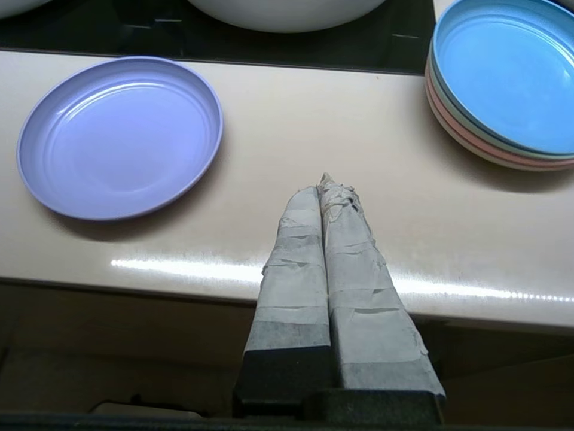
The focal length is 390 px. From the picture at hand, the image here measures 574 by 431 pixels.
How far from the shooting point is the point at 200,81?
40.0cm

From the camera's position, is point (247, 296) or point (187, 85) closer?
point (247, 296)

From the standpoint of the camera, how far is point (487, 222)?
0.354 meters

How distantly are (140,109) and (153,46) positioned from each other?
3.96 inches

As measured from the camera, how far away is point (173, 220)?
361 mm

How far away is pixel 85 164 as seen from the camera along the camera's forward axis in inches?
15.00

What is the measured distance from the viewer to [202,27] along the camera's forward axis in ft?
1.540

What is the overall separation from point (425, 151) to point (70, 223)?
1.155 feet

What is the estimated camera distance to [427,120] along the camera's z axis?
1.325 feet

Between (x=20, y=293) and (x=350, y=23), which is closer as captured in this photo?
(x=20, y=293)

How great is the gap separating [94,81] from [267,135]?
0.198 m

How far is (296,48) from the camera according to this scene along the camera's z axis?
1.488 feet

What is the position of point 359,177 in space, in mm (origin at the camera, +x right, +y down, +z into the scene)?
(72, -37, 376)

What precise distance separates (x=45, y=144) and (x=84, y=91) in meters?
0.073

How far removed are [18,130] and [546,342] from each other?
56.3 centimetres

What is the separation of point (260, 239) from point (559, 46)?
14.72 inches

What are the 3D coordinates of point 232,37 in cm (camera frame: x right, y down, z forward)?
(-6.4, -21.4, 46.2)

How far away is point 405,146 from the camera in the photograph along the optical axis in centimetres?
39.1

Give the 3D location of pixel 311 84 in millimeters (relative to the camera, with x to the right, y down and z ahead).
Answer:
(27, -146, 427)

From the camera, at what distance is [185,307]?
0.347 m

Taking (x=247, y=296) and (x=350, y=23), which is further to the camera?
(x=350, y=23)
